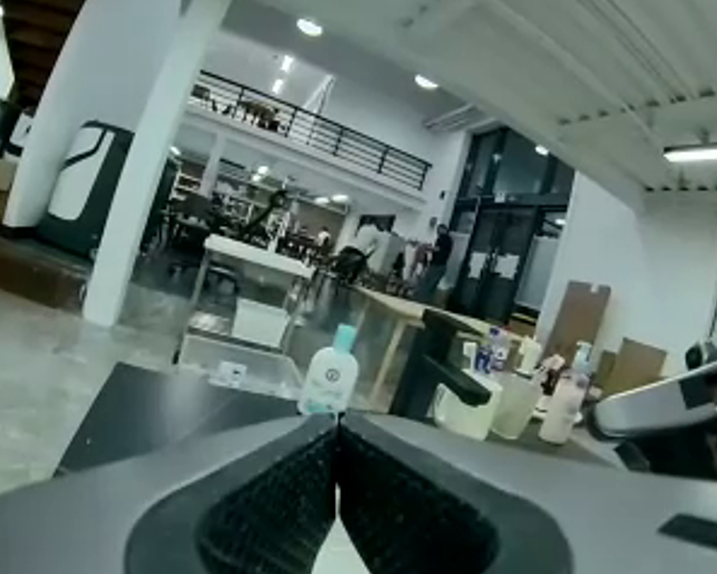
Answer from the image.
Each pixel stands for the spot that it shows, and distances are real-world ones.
est. distance point (590, 194) to point (380, 336)	4.1 meters.
point (380, 336) distance from viewpoint	2.7 meters.
farther from lens, point (249, 350) or point (534, 283)	Point (534, 283).
est. distance point (430, 483) to point (249, 350)	2.1 meters.
point (590, 194) camera range	4.7 meters.
closest between point (455, 44) and point (430, 483)	Point (430, 483).
